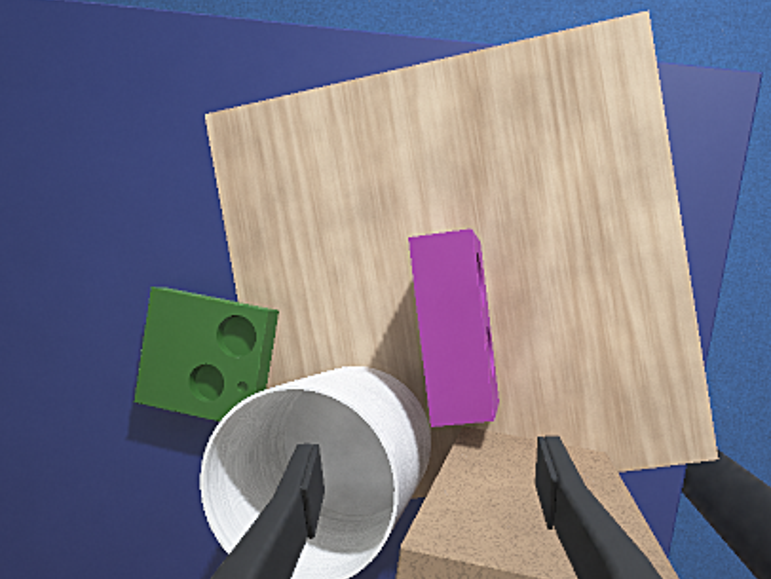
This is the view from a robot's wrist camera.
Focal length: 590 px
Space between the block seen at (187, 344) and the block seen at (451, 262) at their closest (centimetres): 13.0 centimetres
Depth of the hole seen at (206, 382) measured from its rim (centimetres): 1.1 centimetres
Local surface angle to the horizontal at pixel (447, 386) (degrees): 0 degrees
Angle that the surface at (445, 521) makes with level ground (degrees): 90 degrees
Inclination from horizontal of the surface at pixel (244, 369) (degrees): 0 degrees
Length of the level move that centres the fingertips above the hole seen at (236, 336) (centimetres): 20.4 centimetres
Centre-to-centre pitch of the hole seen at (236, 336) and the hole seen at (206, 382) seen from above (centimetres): 4.6 centimetres
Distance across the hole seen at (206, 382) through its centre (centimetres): 3.1 centimetres
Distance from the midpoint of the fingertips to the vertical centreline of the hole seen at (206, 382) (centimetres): 22.9 centimetres
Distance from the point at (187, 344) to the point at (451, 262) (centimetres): 23.8 centimetres
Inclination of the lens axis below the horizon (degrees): 76 degrees
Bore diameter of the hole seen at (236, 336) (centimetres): 3.4 centimetres
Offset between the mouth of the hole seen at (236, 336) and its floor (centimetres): 1.1 centimetres
